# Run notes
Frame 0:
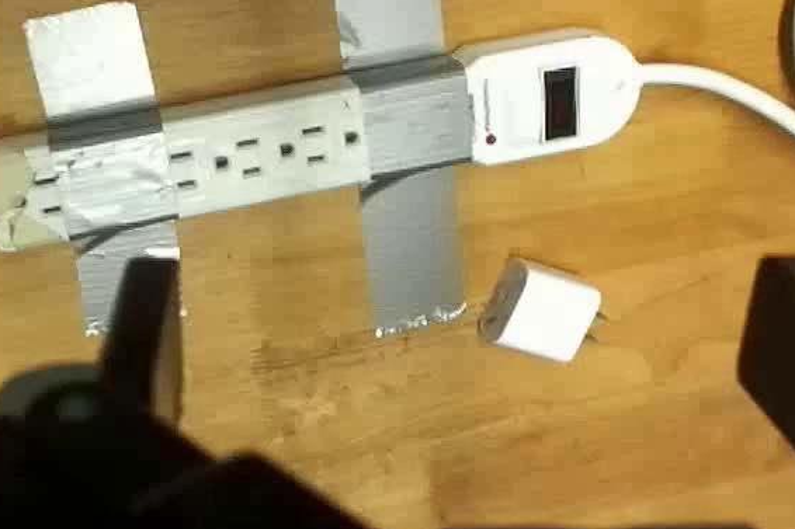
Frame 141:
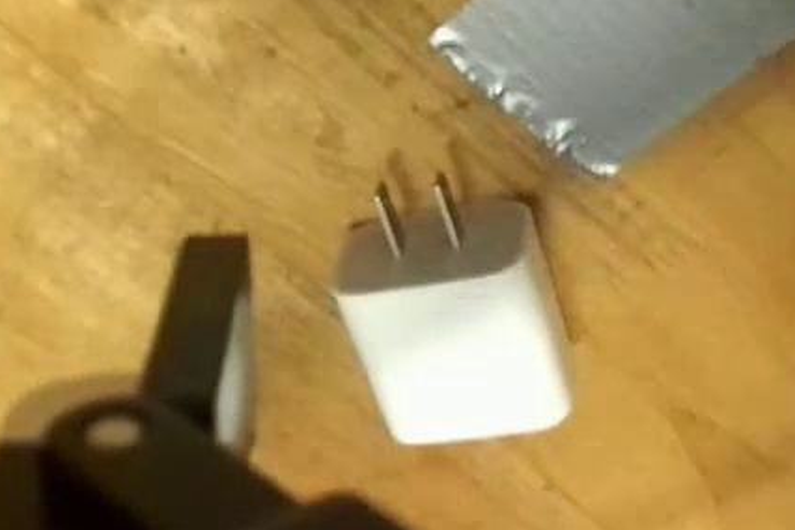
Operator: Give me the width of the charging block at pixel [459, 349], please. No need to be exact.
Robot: 4 centimetres.
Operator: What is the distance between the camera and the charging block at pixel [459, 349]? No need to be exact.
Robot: 28 centimetres.
